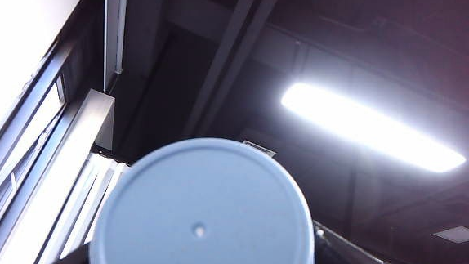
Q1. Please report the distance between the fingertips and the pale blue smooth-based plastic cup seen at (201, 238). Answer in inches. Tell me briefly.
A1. The fingertips are 1.7 inches from the pale blue smooth-based plastic cup seen at (201, 238).

